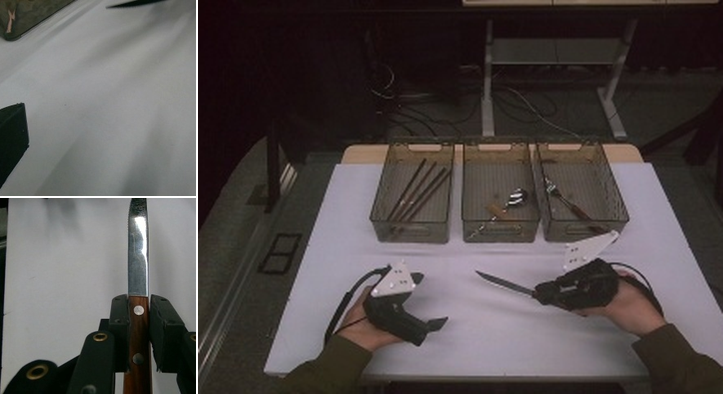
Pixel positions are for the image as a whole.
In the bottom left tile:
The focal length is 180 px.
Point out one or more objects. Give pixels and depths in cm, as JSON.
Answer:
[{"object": "knife", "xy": [137, 272], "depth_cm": 9.3}]

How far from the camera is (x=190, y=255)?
0.555 feet

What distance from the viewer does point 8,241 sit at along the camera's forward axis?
241 millimetres

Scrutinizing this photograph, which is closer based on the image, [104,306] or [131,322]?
[131,322]

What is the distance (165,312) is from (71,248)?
6.28 inches

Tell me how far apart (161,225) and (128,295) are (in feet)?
0.477

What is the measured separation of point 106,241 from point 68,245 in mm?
46

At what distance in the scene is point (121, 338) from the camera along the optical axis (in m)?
0.071

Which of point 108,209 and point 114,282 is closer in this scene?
point 114,282

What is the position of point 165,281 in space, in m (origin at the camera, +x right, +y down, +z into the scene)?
(0.064, -0.014, 0.162)

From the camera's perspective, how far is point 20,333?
17.2 centimetres

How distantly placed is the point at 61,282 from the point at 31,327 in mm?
52

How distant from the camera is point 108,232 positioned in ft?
0.687

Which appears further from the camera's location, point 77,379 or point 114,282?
point 114,282

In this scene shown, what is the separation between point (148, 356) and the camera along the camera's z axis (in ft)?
0.256

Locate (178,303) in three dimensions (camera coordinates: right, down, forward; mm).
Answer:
(71, 7, 149)

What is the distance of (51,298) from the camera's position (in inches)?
7.17

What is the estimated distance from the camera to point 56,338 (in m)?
0.161
